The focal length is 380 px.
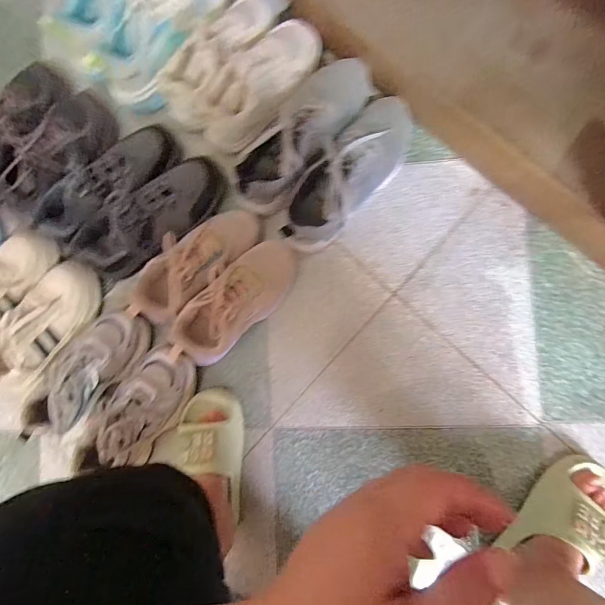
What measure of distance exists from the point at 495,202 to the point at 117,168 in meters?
0.625

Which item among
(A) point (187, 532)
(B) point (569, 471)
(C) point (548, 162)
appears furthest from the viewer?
(B) point (569, 471)

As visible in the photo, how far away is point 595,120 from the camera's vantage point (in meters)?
0.514

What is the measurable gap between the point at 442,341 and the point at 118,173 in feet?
1.946

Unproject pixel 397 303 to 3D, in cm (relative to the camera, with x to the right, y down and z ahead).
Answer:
(15.6, 0.1, 61.8)

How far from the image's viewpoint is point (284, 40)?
605 millimetres

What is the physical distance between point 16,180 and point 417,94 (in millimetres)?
649

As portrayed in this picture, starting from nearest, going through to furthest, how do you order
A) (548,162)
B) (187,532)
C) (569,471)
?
(187,532), (548,162), (569,471)

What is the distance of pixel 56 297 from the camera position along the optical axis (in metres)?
0.633

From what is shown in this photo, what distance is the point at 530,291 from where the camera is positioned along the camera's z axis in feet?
1.970

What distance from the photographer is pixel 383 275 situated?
625 millimetres

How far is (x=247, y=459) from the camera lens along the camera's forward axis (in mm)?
633

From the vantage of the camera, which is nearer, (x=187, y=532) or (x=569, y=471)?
(x=187, y=532)

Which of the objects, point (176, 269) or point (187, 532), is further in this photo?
point (176, 269)

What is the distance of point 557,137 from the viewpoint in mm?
510

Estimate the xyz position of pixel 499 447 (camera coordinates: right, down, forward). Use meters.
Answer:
(0.308, 0.227, 0.588)

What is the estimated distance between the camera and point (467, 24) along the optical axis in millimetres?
553

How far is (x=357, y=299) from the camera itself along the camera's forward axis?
2.065ft

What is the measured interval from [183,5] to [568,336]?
819mm

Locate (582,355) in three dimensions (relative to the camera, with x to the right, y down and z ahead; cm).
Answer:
(43.4, 8.2, 58.5)

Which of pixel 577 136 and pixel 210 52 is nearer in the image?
pixel 577 136

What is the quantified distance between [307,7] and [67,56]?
1.380 feet

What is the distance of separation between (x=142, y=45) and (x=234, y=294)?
1.436 ft
